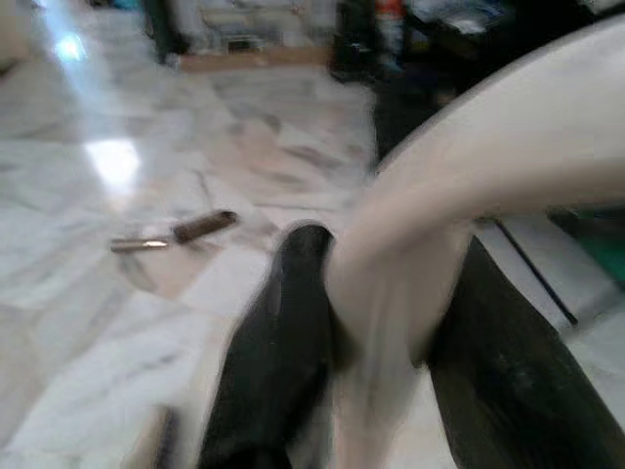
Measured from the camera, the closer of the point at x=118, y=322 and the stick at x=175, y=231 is the point at x=118, y=322.
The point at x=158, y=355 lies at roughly 89.4 cm from the camera.
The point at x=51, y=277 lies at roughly 106.1 cm from the camera.
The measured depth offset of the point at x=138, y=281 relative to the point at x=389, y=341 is 98.1 cm.
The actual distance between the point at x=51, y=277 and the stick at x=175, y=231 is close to 34.3 cm.
